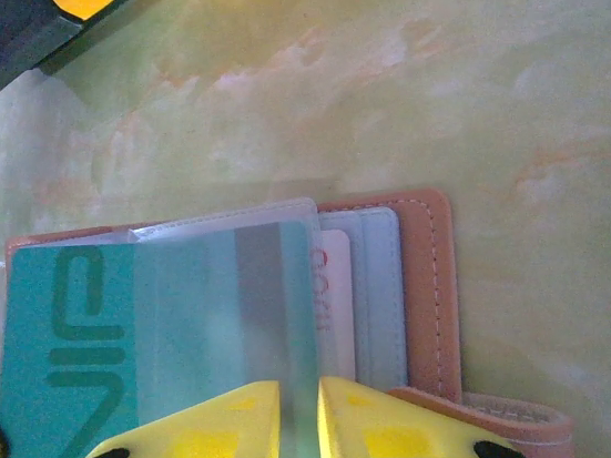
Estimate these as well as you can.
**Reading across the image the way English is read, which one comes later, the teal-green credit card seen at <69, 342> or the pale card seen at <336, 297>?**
The pale card.

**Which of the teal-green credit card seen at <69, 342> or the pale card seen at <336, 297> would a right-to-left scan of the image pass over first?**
The pale card.

